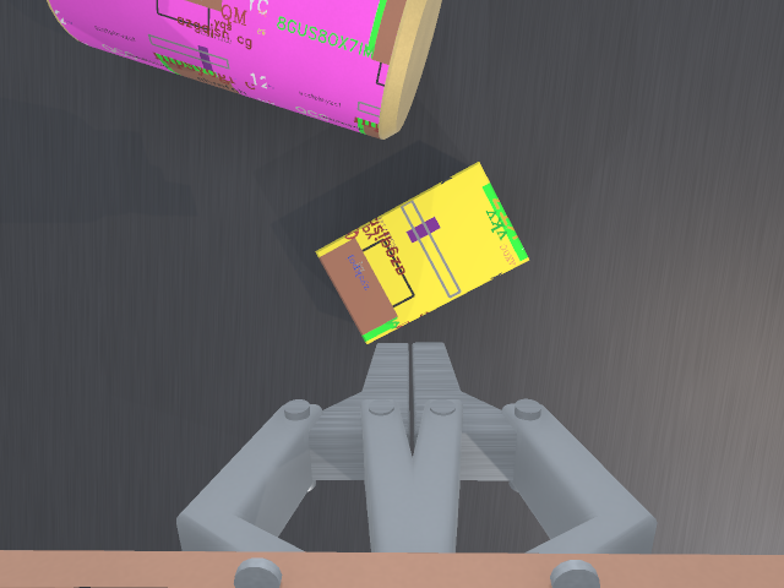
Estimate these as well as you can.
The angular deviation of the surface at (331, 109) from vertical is 22°.
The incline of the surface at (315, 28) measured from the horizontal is 21°.
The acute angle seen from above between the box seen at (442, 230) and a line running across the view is 28°.
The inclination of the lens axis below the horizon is 81°.
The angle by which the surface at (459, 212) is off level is 0°.
